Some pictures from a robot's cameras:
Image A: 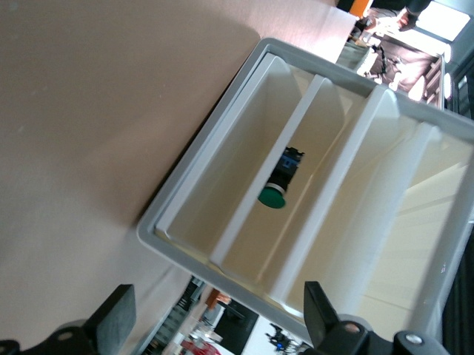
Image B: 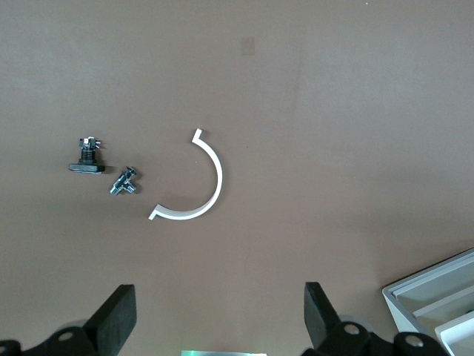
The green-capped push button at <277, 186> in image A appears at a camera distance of 348 millimeters.
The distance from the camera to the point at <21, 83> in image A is 121 millimeters.
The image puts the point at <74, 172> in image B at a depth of 534 millimeters.
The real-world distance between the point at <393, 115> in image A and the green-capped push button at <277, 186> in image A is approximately 153 millimeters.
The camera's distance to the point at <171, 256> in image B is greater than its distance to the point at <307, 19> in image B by 93 millimeters.
